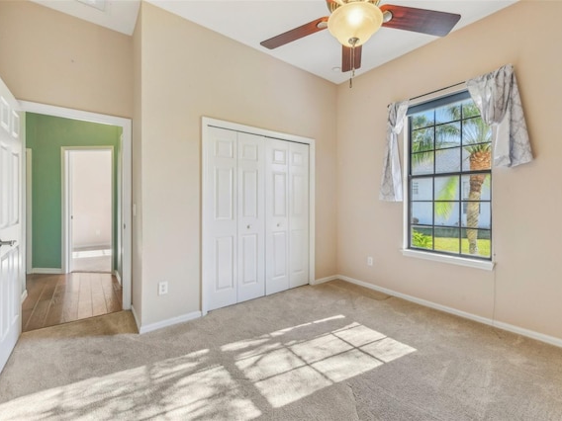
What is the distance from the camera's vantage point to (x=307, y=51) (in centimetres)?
338

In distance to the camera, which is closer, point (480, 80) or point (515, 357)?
point (515, 357)

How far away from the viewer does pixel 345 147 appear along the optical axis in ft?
13.5

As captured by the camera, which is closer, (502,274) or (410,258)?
(502,274)

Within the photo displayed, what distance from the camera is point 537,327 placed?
7.80 feet

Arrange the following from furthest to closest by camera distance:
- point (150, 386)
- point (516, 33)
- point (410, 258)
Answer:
point (410, 258) > point (516, 33) > point (150, 386)

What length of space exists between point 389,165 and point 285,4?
2.02m

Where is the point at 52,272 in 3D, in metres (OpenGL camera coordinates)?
(-3.64, -0.99, -4.67)

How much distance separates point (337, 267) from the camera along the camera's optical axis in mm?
4308

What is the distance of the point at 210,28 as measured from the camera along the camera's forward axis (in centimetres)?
300

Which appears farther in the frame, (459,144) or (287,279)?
(287,279)

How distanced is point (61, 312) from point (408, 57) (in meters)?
4.82

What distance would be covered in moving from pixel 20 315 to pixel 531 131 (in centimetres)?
479

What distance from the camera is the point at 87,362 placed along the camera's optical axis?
2162mm

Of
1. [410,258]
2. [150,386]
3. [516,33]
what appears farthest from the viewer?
[410,258]

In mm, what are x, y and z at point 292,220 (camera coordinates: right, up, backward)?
(161, -140, -3835)

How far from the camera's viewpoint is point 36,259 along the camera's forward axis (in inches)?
183

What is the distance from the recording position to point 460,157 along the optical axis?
9.72 ft

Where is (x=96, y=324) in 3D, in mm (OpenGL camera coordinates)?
(-1778, -1104, -2807)

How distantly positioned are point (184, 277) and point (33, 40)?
2567 mm

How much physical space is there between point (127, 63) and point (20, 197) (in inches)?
66.4

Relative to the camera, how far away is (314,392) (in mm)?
1778

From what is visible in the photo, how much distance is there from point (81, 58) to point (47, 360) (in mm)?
2722
